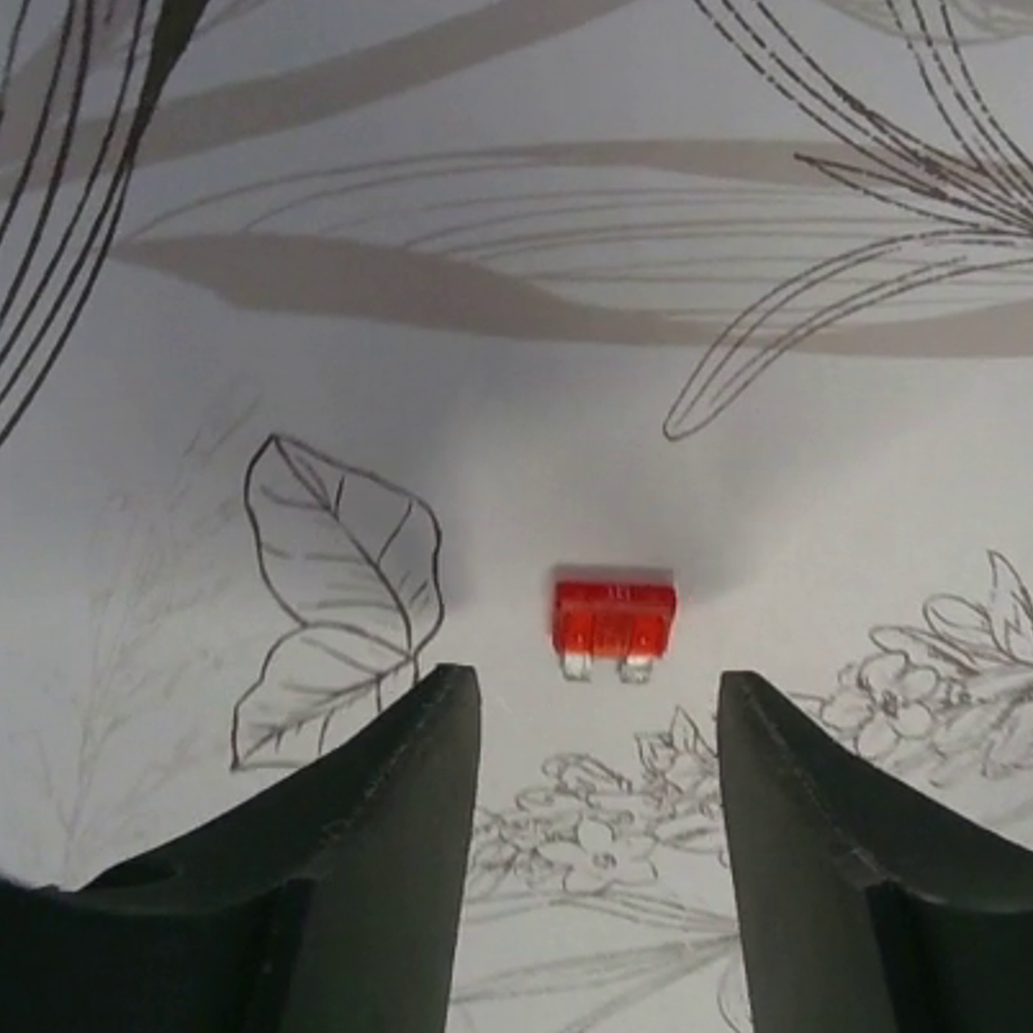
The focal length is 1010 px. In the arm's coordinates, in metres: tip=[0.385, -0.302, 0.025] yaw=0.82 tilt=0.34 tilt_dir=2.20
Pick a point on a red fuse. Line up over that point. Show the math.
Red fuse: pixel (615, 620)
Spot straight below the gripper: (562, 636)
Gap right in the picture ≈ 0.009 m
Gap up in the picture ≈ 0.003 m
Picture right, in the arm's axes = (cos(yaw), sin(yaw)) = (cos(0.82), sin(0.82)) = (0.682, 0.731)
Picture up, in the arm's axes = (-sin(yaw), cos(yaw)) = (-0.731, 0.682)
Move = gap right × picture right + gap up × picture up = 0.009 × (0.682, 0.731) + 0.003 × (-0.731, 0.682) = (0.004, 0.009) m
New position = tip + move = (0.385, -0.302) + (0.004, 0.009) = (0.389, -0.293) m
Distance to move = √(0.004² + 0.009²) = 0.010 m
Lined up already (within 0.02 m)? 0.010 < 0.02, so yes
